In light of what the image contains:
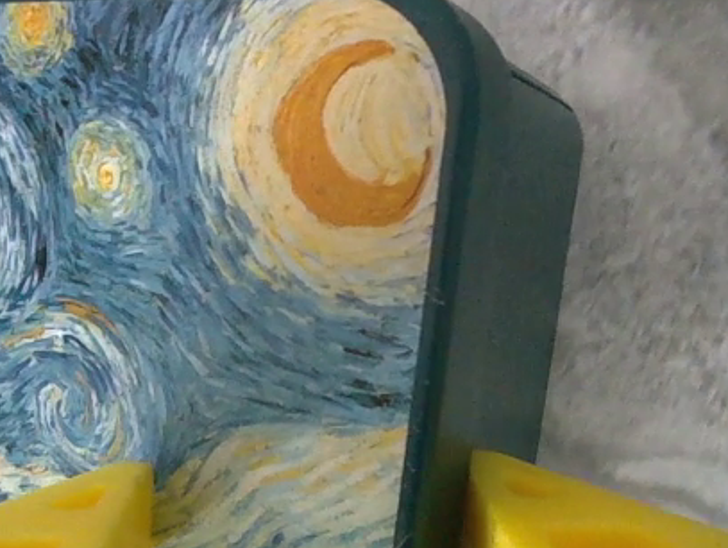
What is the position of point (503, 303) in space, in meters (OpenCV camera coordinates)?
(0.018, 0.004, 0.095)

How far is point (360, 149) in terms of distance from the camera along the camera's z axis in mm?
74

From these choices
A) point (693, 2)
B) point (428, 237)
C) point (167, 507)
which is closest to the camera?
point (428, 237)

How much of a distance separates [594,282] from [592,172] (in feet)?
0.068

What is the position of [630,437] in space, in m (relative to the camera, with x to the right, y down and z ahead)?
(0.050, 0.030, 0.138)

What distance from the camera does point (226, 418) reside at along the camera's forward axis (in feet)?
0.280

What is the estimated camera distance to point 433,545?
3.15 inches

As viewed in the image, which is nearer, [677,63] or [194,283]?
[194,283]

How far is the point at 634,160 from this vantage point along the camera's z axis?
13.3 centimetres

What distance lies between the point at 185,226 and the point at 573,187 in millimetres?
80

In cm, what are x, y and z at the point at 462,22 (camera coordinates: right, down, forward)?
(1.0, -2.5, 7.0)

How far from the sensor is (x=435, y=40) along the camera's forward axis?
0.227 ft

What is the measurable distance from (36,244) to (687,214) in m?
0.110

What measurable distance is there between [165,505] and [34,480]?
26 millimetres

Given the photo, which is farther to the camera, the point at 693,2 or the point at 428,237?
the point at 693,2

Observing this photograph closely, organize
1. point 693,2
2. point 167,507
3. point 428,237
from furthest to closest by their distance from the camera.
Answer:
1. point 693,2
2. point 167,507
3. point 428,237

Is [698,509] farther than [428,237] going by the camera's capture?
Yes

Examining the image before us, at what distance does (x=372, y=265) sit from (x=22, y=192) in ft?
0.189

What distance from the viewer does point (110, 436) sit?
0.312 feet

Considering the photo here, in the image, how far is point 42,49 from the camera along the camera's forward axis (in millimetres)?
94

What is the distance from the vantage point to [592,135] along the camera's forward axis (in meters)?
0.136

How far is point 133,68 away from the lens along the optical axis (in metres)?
0.086

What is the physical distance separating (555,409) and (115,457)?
87 millimetres
